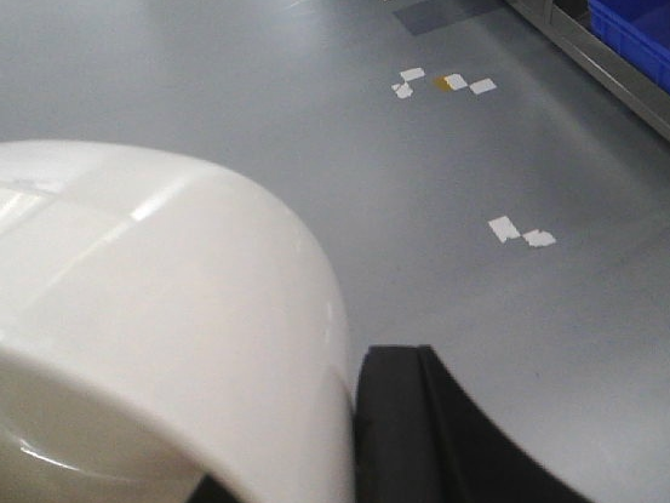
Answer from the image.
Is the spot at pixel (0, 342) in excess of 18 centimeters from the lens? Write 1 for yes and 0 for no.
0
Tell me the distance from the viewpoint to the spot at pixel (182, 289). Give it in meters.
0.098
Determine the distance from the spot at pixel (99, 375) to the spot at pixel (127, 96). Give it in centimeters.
196.6
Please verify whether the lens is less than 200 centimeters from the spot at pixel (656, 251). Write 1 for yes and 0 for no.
1
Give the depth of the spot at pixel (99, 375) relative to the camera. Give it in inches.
3.1
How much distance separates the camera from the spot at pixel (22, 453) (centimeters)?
16.6
